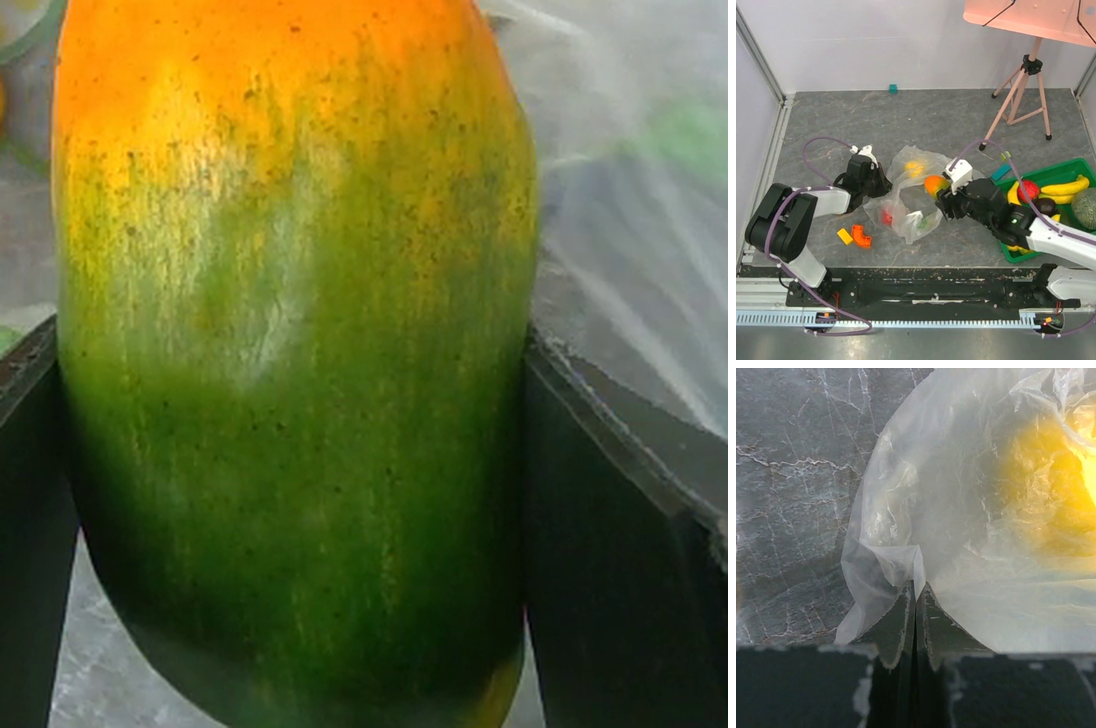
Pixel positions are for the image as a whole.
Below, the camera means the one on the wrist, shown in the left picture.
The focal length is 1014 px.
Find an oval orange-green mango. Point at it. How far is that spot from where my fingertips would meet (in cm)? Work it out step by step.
Where the fingertips would meet: at (298, 336), depth ~ 14.9 cm
Oval orange-green mango: at (291, 286), depth ~ 10.4 cm
Forward = object depth - fingertip depth = 10.4 - 14.9 = -4.5 cm
Right of the fingertips ~ 0.0 cm
Down from the fingertips ~ -1.0 cm
Straight-line distance = sqrt(forward**2 + right**2 + down**2) = sqrt((-4.5)**2 + 0.0**2 + (-1.0)**2) = 4.6 cm
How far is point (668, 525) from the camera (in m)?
0.079
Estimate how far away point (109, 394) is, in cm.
11.2
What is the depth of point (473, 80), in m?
0.115
